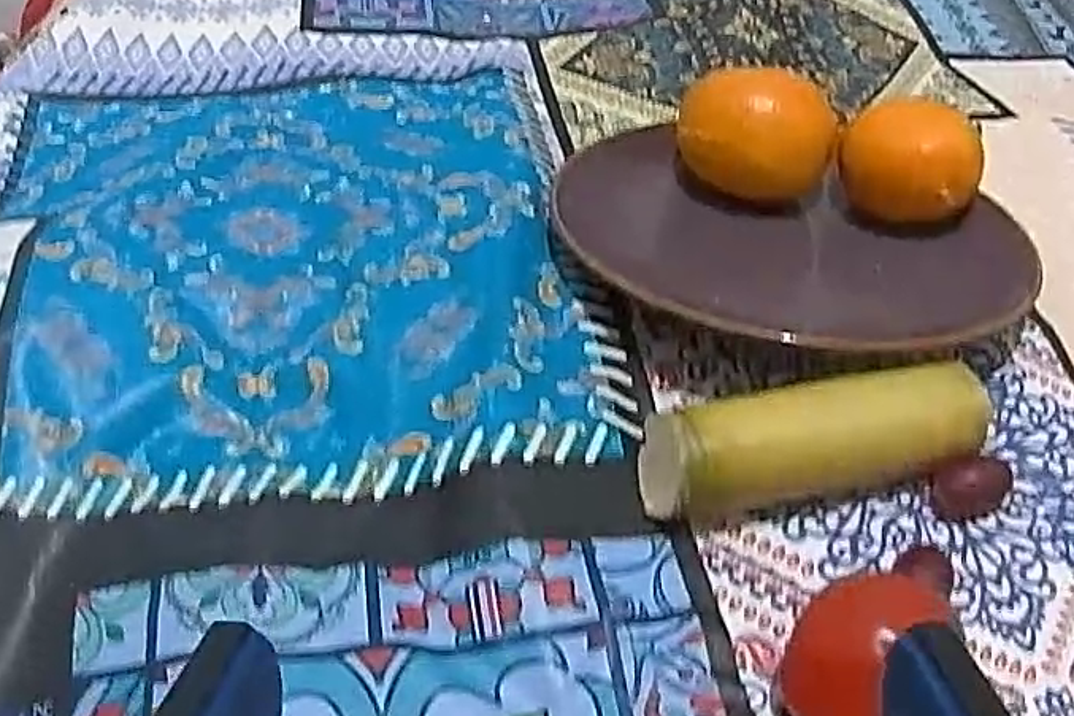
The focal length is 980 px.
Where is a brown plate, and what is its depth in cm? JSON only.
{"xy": [798, 278], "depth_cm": 37.2}
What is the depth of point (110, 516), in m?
0.281
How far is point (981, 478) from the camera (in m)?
0.296
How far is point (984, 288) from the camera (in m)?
0.350
